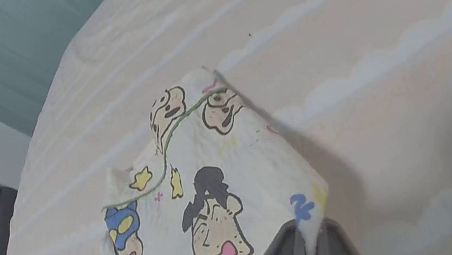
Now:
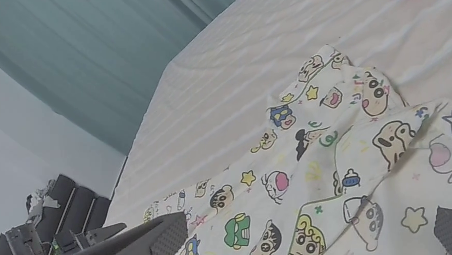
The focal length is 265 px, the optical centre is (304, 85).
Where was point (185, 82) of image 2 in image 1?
[70, 77]
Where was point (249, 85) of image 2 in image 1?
[112, 112]
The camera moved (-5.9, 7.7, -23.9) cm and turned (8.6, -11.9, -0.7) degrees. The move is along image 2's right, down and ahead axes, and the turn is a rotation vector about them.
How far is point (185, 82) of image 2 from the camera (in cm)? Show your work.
Same point in image 1: (70, 77)
Lens distortion: too large to triangulate
Estimated depth ≈ 90.9 cm
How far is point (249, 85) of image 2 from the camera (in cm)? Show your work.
Same point in image 1: (112, 112)
Lens distortion: too large to triangulate
Estimated depth ≈ 55.6 cm
